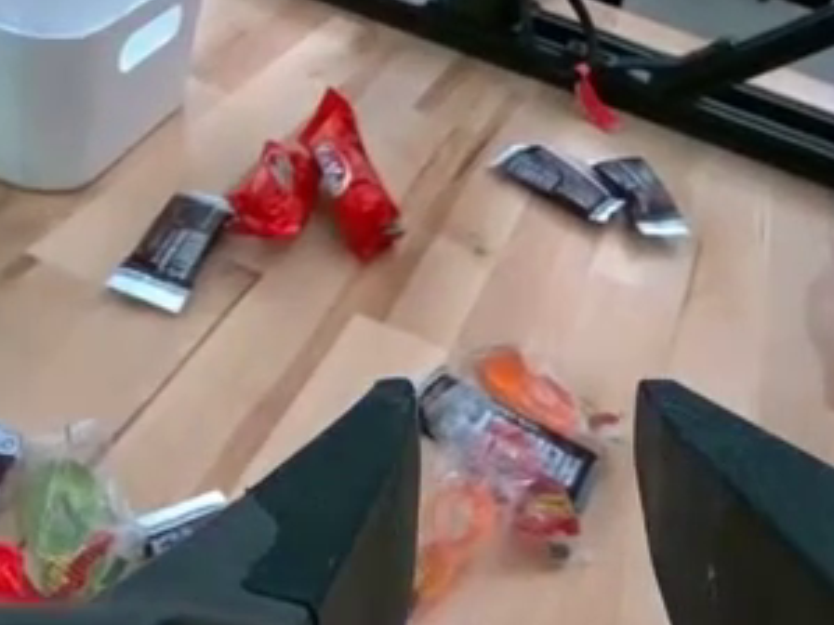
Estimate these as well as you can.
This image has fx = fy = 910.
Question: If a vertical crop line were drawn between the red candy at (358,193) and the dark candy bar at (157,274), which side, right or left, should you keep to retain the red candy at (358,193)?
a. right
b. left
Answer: a

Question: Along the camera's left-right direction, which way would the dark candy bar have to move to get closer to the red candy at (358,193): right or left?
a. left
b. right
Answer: b

